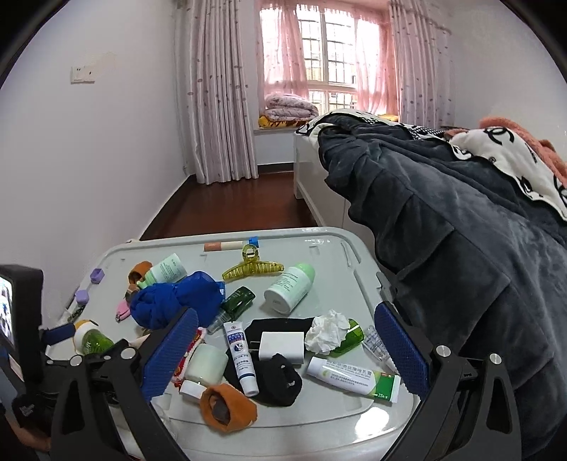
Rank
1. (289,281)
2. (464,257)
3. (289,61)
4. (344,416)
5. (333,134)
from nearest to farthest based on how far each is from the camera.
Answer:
(344,416) < (464,257) < (289,281) < (333,134) < (289,61)

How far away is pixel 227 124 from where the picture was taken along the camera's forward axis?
63.09 inches

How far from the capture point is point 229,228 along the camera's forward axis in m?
1.274

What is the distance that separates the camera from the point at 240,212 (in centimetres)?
143.2

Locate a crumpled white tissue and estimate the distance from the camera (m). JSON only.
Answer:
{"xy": [326, 331], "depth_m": 0.228}

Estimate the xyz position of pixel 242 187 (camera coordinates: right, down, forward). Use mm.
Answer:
(-369, -511, 1807)

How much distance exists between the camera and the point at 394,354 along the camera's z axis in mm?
81

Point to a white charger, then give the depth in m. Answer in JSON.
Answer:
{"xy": [281, 346], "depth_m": 0.233}

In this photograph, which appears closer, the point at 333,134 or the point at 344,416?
the point at 344,416

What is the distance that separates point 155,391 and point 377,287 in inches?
13.21

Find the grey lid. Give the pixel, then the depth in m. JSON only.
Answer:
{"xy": [319, 255], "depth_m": 0.412}

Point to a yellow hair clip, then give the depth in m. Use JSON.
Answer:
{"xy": [251, 267], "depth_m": 0.372}

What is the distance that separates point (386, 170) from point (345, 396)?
39.8 centimetres

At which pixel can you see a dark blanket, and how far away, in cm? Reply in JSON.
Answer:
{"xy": [460, 248], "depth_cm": 21.2}

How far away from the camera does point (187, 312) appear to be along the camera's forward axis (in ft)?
0.313

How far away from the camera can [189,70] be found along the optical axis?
1.246 m

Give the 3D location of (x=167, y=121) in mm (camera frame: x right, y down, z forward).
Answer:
(-916, -966, 1306)

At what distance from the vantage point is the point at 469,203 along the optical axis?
25.0 centimetres

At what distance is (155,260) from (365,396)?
1.518 feet

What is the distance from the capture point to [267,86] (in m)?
1.946

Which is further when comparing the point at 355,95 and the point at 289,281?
the point at 355,95

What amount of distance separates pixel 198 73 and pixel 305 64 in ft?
4.549
